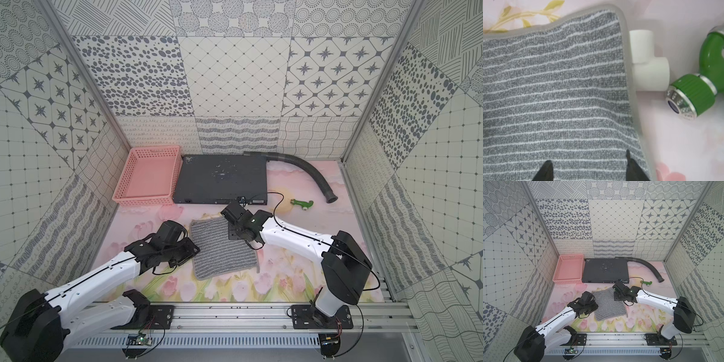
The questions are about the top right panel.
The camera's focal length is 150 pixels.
The range from the camera to the white pipe tee located at <646, 61> is 15.4 cm.
The horizontal and vertical correction to target the white pipe tee located at <646, 61> is 5.7 cm right and 3.6 cm up.
